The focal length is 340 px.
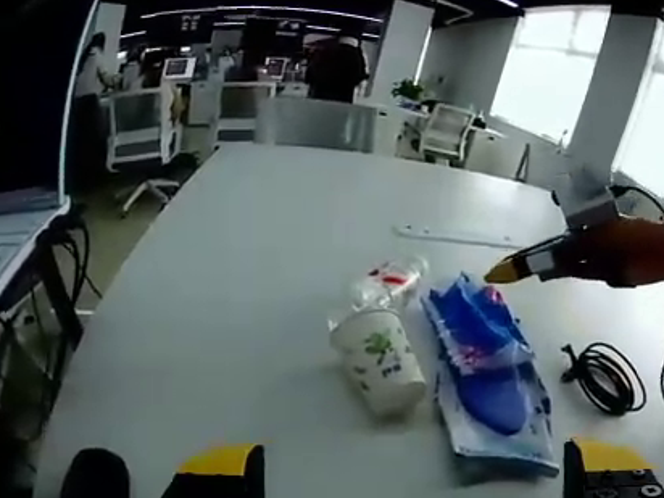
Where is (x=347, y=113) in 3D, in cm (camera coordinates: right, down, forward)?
(3.3, -48.1, 114.9)

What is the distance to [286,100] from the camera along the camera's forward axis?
3.611 ft

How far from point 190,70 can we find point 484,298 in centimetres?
347.2

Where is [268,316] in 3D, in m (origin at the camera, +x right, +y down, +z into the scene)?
(-0.074, 0.074, 0.379)

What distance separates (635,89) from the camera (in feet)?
5.958

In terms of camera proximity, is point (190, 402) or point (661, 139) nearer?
point (190, 402)

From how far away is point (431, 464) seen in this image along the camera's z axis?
0.229 m

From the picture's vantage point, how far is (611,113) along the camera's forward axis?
6.980ft

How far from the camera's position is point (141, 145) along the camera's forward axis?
205.9 cm

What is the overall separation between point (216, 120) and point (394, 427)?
2658 millimetres

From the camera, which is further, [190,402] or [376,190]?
[376,190]

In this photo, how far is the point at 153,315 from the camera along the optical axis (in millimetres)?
359

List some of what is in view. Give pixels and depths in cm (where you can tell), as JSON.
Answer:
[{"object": "paper cup", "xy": [381, 363], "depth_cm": 26.5}, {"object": "coiled cable", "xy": [600, 377]}]

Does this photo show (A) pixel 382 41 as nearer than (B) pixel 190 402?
No

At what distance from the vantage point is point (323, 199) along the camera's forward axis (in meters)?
0.710

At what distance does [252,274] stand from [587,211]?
0.410 metres

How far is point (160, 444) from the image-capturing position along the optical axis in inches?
8.86

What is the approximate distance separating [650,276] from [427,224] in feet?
1.472
